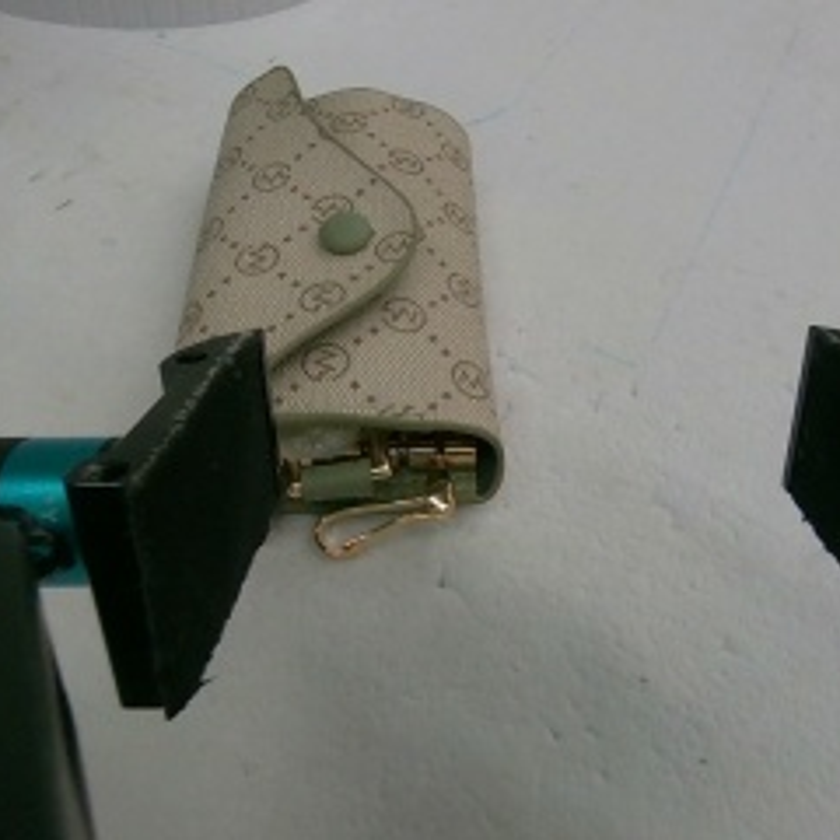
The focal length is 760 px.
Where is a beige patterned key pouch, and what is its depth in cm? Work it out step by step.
Position in the image: (334, 257)
Endpoints: (185, 326), (481, 295)
Size in the image = √((481 − 185)² + (326 − 295)²) = 298 px
Real size ≈ 5.9 cm
Distance from the camera = focal length × real size / size in the image = 760 × 5.9 / 298 = 15.0 cm
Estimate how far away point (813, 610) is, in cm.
14.5
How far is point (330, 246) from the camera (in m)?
0.145
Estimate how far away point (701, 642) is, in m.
0.139
